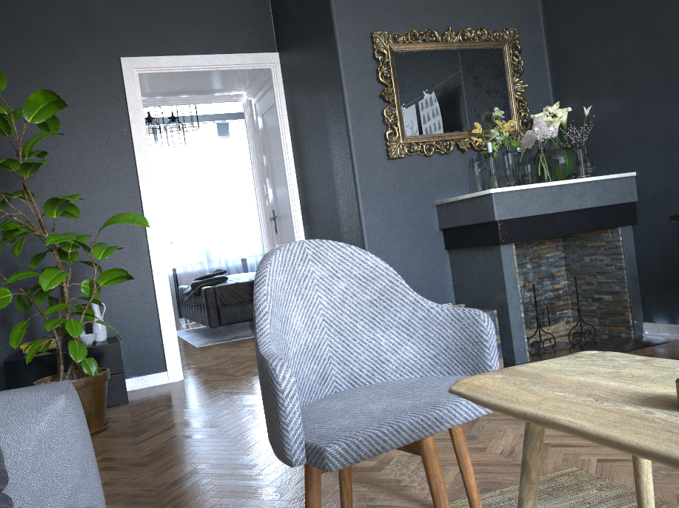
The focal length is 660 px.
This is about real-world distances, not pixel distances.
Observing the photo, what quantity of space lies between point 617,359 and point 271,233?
490cm

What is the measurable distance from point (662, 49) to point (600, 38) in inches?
18.5

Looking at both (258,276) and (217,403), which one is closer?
(258,276)

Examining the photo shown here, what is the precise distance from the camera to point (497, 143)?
4271 millimetres

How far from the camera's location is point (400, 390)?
62.4 inches

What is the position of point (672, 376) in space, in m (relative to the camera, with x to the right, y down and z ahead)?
(0.45, 0.16, 0.88)

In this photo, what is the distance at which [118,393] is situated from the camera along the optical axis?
3.95 metres

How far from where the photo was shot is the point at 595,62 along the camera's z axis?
4059 mm

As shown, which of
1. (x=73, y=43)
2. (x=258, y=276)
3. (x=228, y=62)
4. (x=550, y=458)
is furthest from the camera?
(x=228, y=62)

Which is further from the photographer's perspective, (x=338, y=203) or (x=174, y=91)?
(x=174, y=91)

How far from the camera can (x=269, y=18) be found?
495cm

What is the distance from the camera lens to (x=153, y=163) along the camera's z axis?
9.03 metres

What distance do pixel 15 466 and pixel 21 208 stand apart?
3.62 m

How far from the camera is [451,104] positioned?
414cm

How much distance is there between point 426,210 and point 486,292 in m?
0.65

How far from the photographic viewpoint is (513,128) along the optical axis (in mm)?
4290

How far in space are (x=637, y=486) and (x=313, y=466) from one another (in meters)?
0.66

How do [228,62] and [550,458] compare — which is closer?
[550,458]

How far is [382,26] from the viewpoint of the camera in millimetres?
4012

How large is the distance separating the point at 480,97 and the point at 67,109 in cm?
274

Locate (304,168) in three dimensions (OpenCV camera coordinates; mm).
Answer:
(-251, -611, 4727)

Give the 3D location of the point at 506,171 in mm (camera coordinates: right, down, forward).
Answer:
(1020, -501, 4046)

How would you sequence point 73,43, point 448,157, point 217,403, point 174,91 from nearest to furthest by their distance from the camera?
point 217,403
point 448,157
point 73,43
point 174,91
